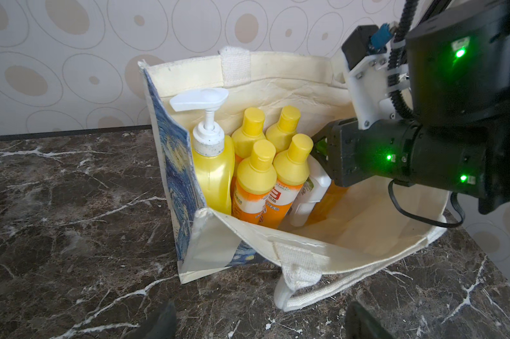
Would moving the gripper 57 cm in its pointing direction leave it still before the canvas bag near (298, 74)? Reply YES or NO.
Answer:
NO
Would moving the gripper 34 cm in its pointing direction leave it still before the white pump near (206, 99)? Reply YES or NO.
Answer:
NO
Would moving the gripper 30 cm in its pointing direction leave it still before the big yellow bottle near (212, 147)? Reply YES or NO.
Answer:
NO
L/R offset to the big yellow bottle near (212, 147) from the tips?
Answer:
5.2 cm left to line up with the big yellow bottle near (212, 147).
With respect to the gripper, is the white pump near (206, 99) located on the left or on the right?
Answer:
I'm going with left.
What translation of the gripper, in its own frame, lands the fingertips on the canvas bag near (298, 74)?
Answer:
In the end effector's frame, the offset from the fingertips to the canvas bag near (298, 74) is 5.1 cm right, 8.9 cm up and 25.9 cm forward.
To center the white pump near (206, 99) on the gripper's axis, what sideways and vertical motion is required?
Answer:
Aligning the claw with the white pump near (206, 99) in the gripper's frame takes 5.0 cm left and 6.9 cm up.
